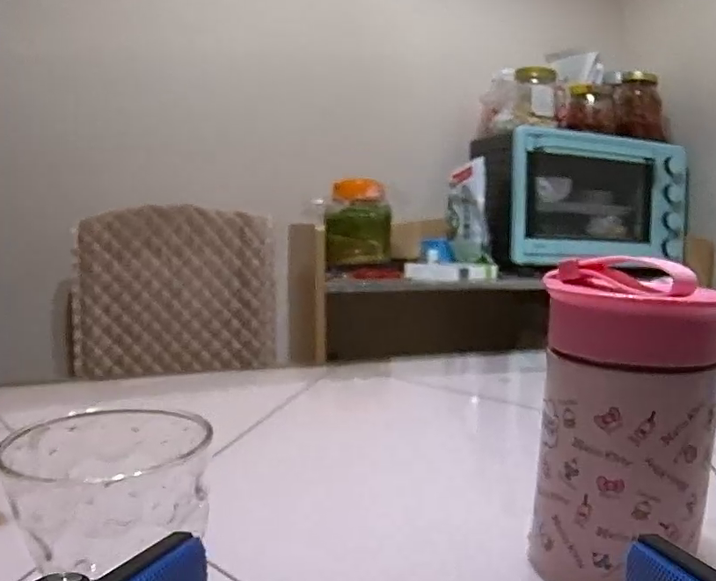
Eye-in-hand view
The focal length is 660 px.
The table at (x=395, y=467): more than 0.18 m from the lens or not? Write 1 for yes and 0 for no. 1
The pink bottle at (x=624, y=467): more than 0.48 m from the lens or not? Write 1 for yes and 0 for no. 0
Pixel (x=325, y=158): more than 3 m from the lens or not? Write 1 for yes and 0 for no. 0
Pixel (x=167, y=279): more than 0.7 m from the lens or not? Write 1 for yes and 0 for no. 1
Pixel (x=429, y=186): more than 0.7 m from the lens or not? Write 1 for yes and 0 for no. 1
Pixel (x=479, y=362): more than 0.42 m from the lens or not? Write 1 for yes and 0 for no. 1
